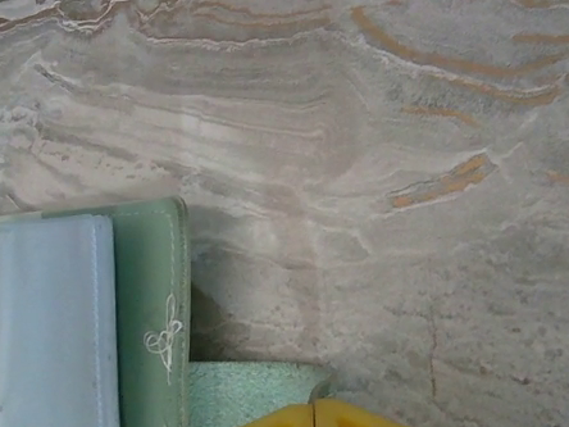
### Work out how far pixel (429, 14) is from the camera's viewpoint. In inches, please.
4.7 in

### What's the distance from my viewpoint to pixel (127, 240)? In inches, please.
5.1 in

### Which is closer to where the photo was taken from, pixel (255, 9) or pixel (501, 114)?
pixel (501, 114)

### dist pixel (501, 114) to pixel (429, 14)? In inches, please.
1.2 in

